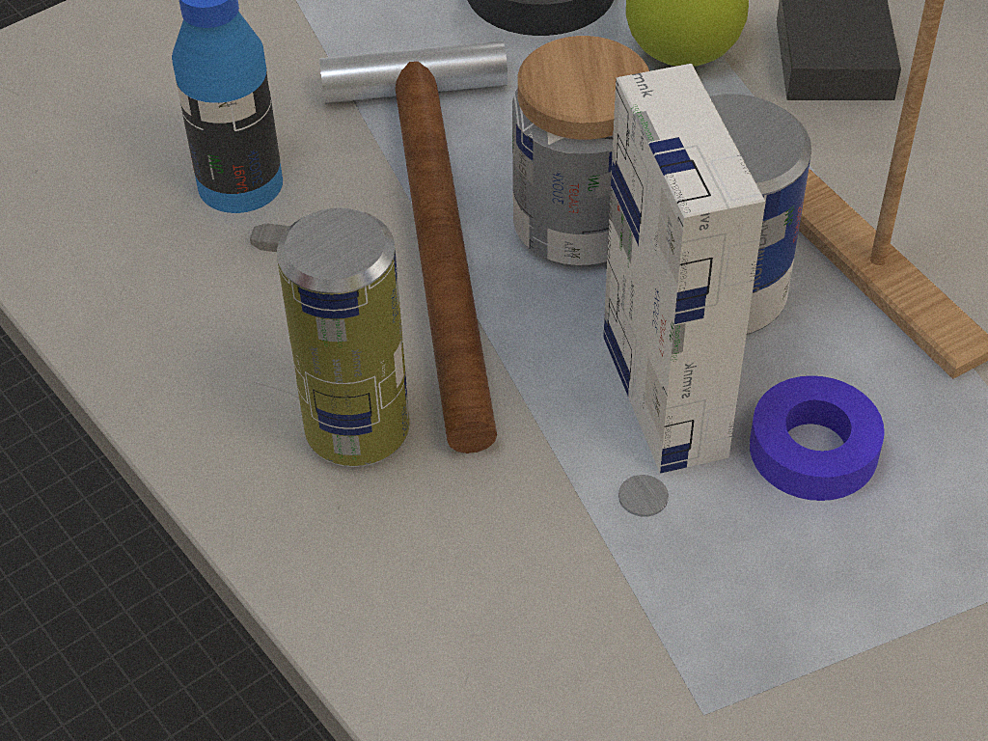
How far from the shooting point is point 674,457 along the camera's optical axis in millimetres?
845

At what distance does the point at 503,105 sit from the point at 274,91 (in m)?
0.139

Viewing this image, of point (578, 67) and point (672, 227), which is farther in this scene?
point (578, 67)

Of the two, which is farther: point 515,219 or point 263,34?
point 263,34

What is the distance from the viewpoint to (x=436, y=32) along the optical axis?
3.545ft

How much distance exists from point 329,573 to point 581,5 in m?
0.427

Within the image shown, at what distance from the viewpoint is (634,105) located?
2.507ft

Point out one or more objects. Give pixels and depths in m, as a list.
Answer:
- can [345, 335]: 0.780 m

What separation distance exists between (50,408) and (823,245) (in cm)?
137.9

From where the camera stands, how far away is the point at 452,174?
99.6 centimetres

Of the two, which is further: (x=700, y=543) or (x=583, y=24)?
(x=583, y=24)

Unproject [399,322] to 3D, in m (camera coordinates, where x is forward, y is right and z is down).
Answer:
(0.808, -0.044, -0.022)

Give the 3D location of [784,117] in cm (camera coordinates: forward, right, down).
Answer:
(85.8, 14.4, -12.6)

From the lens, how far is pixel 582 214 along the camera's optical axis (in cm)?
91.0

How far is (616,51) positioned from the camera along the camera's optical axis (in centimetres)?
89.8

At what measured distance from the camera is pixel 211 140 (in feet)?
3.077

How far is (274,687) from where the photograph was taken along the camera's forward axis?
6.084 feet

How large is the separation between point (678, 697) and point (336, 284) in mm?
239
